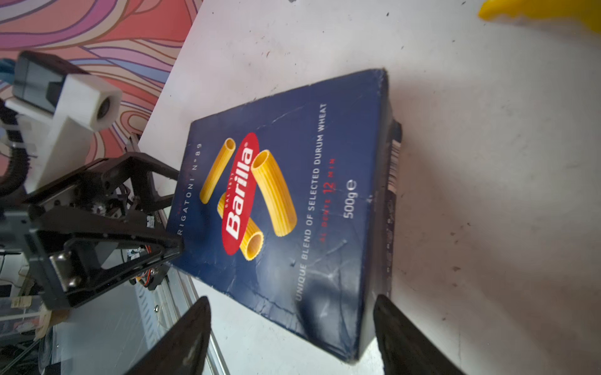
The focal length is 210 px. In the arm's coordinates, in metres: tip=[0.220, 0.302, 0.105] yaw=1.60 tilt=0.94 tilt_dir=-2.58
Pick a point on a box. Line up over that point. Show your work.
Box: at (297, 154)
Going straight down, the gripper lands at: (305, 299)
Offset right in the picture: about -0.002 m
Offset up in the picture: about 0.077 m
Picture right, in the arm's axes = (cos(yaw), sin(yaw)) = (cos(1.60), sin(1.60)) = (-0.029, 1.000)
Picture up, in the arm's axes = (-sin(yaw), cos(yaw)) = (-1.000, -0.029)
Move = offset right * picture right + offset up * picture up = -0.002 * (-0.029, 1.000) + 0.077 * (-1.000, -0.029) = (-0.077, -0.004) m
Goal = tip + move = (0.220, 0.302) + (-0.077, -0.004) = (0.143, 0.298) m
Distance to move = sqrt((-0.077)^2 + (-0.004)^2) = 0.077 m
Lined up already (within 0.02 m)? 0.077 >= 0.02, so no
